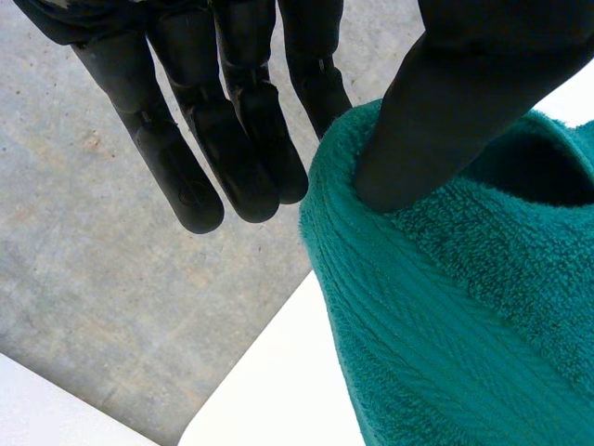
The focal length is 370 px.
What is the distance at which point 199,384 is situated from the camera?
0.625m

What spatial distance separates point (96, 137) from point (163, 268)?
22.5cm

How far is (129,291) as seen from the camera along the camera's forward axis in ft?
1.906

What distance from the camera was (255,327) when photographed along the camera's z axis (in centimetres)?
64.9

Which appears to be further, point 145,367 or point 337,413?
point 145,367

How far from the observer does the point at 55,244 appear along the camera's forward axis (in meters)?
0.544

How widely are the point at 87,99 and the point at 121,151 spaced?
8.8 cm

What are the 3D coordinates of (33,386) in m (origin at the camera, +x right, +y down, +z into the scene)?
(-0.385, 0.233, 0.527)

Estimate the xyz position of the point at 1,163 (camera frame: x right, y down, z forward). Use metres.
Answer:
(-0.424, -0.090, 0.516)

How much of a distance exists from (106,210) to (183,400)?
13.45 inches

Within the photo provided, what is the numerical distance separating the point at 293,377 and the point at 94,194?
1.317 ft

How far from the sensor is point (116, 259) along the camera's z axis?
0.571m

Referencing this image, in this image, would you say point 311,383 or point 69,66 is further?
point 69,66

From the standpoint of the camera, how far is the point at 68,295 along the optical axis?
1.817 feet

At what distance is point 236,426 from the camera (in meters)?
0.498

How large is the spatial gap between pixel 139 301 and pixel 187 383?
0.165 meters

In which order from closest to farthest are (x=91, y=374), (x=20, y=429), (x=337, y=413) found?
1. (x=337, y=413)
2. (x=20, y=429)
3. (x=91, y=374)

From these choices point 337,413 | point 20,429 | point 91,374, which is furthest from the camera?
point 91,374

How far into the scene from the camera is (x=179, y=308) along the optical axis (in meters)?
0.606

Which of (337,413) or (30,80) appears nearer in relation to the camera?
(337,413)

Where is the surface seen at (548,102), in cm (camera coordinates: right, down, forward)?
(30.9, -15.2, 44.5)

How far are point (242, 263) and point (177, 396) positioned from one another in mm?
250

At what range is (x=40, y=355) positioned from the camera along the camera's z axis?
0.548 m
